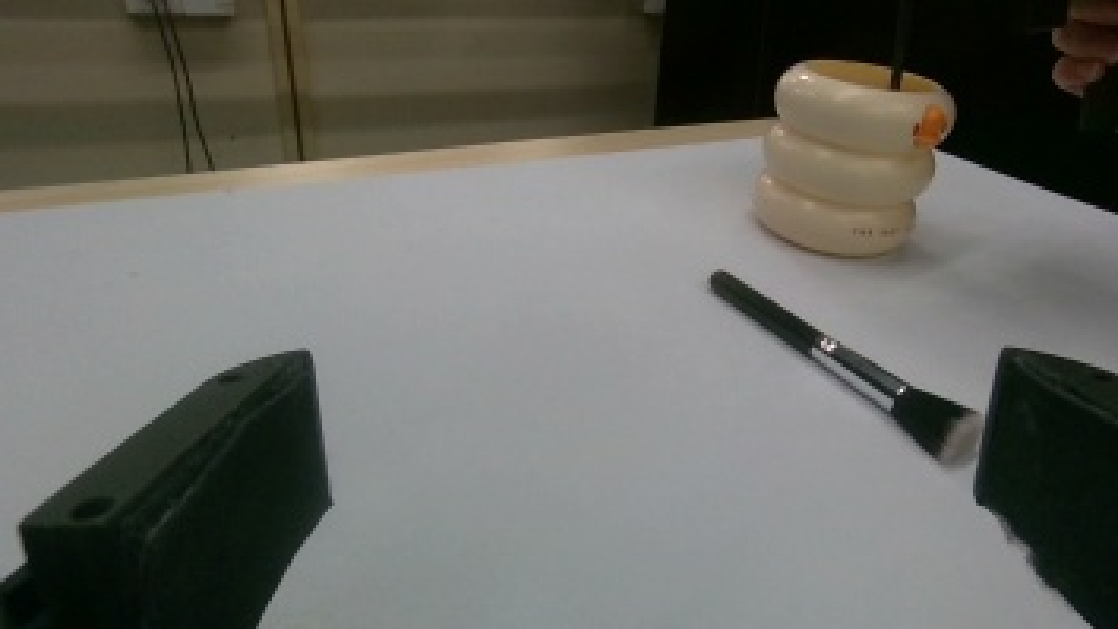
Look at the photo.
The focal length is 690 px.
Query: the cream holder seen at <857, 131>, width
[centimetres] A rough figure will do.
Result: 9 cm.
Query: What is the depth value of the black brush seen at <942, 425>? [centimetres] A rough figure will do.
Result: 26 cm.
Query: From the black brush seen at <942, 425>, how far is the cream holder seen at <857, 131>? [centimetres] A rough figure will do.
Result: 18 cm.
